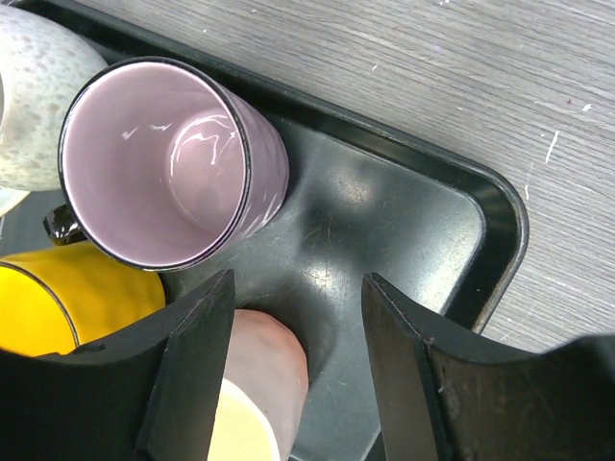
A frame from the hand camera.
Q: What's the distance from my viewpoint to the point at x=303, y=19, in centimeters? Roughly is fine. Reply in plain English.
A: In camera coordinates, the point at x=303, y=19 has a depth of 22 cm.
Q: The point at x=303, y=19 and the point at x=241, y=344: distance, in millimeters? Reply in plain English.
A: The direct distance between the point at x=303, y=19 and the point at x=241, y=344 works out to 184 mm.
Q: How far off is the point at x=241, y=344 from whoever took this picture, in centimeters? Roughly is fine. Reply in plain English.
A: From where the picture was taken, the point at x=241, y=344 is about 19 cm away.
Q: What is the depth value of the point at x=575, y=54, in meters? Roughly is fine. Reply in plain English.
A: The point at x=575, y=54 is at a depth of 0.19 m.
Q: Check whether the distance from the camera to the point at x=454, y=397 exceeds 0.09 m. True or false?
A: False
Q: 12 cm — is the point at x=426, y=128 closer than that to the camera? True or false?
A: False
